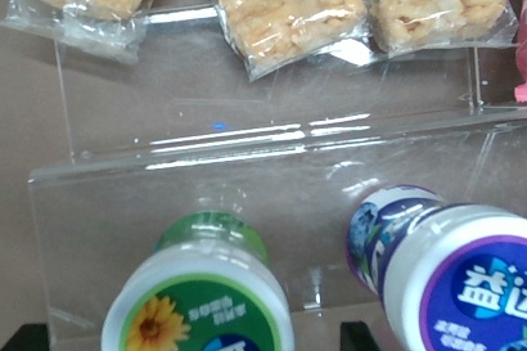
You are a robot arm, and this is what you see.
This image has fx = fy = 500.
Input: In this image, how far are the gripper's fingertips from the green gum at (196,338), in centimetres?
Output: Around 1.5 centimetres.
